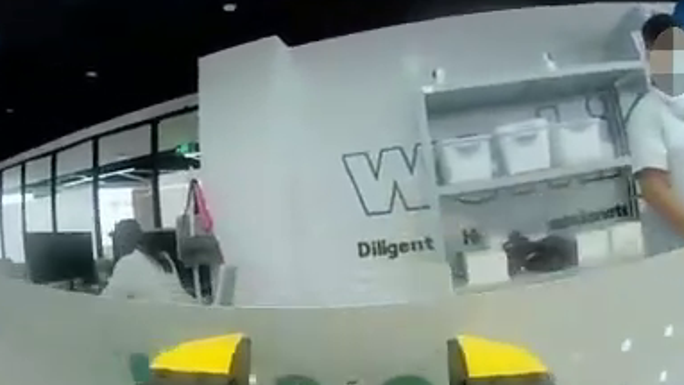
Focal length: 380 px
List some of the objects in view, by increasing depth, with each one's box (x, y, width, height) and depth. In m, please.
white shelf: [439, 156, 191, 41]; 1.840 m
white storage bin: [551, 118, 63, 49]; 1.846 m
white storage bin: [494, 118, 57, 57]; 1.887 m
white storage bin: [437, 136, 57, 48]; 1.967 m
white shelf: [424, 61, 219, 55]; 2.095 m
black computer monitor: [23, 231, 74, 54]; 2.133 m

